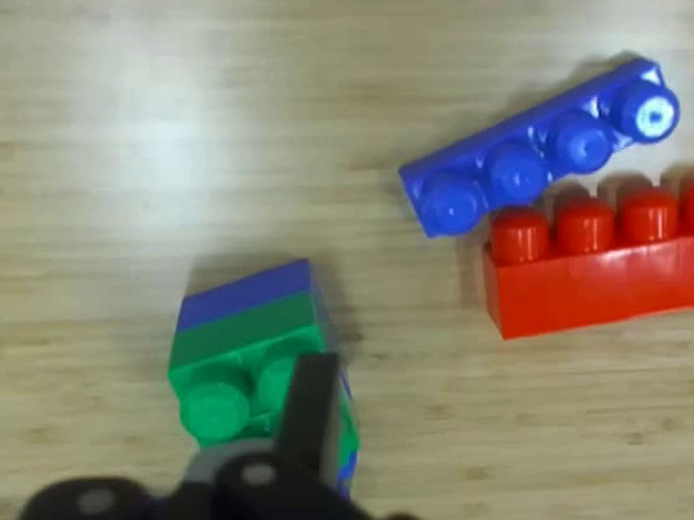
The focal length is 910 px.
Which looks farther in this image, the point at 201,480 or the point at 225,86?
the point at 225,86

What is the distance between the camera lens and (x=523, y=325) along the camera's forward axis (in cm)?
42.4

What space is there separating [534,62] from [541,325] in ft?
0.402

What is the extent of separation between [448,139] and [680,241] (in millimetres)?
119

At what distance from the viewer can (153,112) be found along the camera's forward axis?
0.408m

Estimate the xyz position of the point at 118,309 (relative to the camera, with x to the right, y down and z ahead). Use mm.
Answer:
(-106, 24, 440)

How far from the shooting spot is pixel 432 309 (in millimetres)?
454

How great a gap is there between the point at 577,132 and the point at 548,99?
0.035m

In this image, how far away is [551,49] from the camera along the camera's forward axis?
0.412m

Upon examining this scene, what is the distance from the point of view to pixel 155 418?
0.463 meters

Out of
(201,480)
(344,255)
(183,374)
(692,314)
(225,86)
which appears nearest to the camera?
(201,480)

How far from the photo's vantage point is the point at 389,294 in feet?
1.475

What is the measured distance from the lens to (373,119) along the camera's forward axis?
1.370 ft

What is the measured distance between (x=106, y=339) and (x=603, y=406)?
26.0 cm

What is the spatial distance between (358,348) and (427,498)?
10.2cm

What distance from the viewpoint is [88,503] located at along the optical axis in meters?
0.107

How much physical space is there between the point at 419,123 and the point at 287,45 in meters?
0.068

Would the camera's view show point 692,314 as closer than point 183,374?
No

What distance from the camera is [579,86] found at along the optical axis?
41.5 centimetres

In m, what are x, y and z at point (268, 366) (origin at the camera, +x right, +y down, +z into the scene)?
(-0.030, 0.042, 0.358)

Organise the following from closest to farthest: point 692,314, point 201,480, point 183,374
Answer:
point 201,480, point 183,374, point 692,314

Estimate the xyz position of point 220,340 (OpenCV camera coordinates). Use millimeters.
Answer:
(-51, 33, 379)
